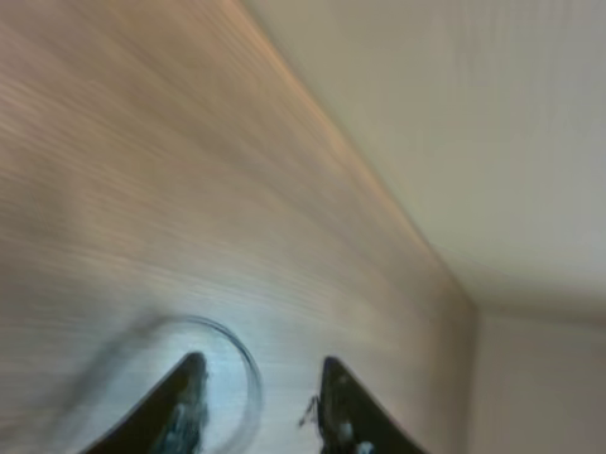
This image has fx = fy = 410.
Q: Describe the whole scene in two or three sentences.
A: The view is blurry and tilted, showing a brown, wood-like surface that meets pale upright surfaces on the right. A thin, dark curved line is at the lower left, with a paler area inside the curve. Two dark fingers reach in from the bottom edge.
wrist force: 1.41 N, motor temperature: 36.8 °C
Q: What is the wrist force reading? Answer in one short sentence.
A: The wrist force is 1.41 N.
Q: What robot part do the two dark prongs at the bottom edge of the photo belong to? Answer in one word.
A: Gripper
Q: Please report the distance between the lens and the pale wall at (495, 126).
A: approx. 34.7cm
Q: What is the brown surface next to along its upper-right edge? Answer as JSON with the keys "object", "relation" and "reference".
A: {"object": "brown surface", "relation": "next to", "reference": "pale wall"}
